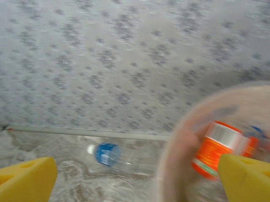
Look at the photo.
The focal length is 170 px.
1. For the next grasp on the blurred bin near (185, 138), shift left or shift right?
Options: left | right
right
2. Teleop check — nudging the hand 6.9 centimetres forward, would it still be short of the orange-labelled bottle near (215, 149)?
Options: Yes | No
Yes
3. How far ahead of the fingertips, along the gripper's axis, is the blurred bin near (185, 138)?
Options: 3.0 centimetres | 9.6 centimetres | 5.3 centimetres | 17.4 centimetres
9.6 centimetres
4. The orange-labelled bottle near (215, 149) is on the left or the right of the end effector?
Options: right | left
right
